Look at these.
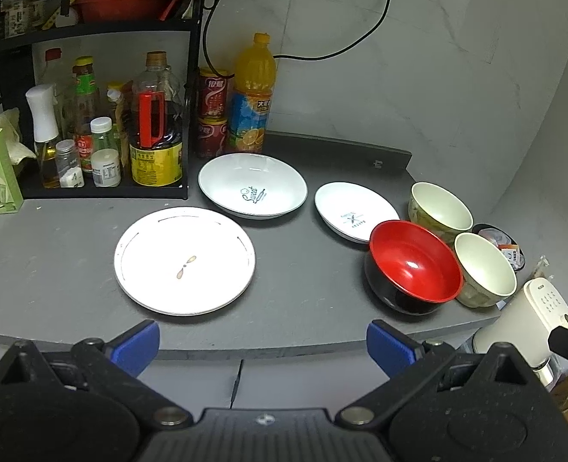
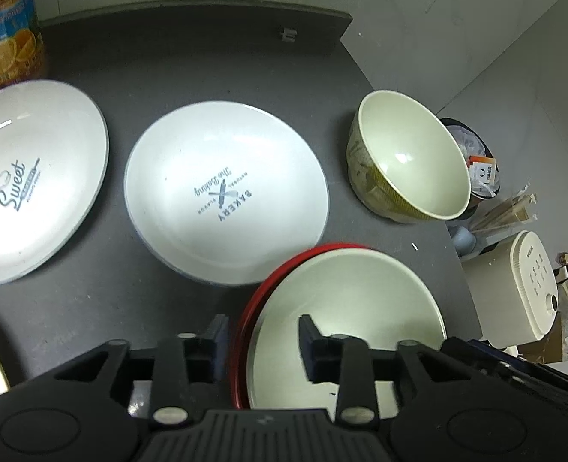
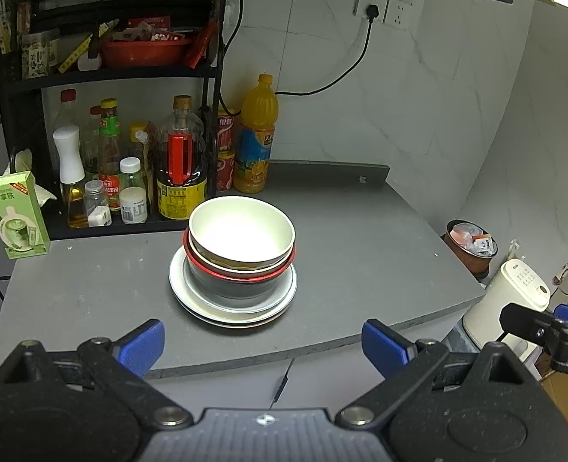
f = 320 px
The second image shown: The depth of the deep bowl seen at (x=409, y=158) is 33.8 centimetres.
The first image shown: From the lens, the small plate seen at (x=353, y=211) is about 60.3 centimetres away.
